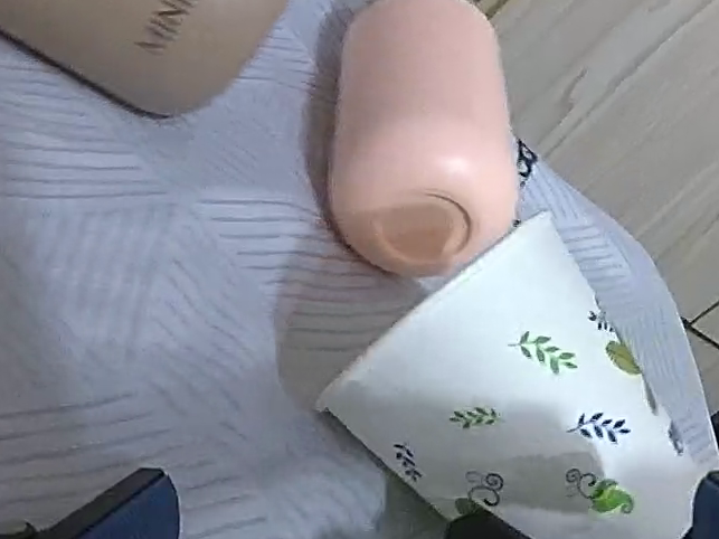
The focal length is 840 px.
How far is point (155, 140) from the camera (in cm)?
22.5
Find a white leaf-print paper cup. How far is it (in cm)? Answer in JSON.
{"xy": [502, 397], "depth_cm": 16.7}
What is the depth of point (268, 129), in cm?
26.6
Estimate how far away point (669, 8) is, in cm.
58.5
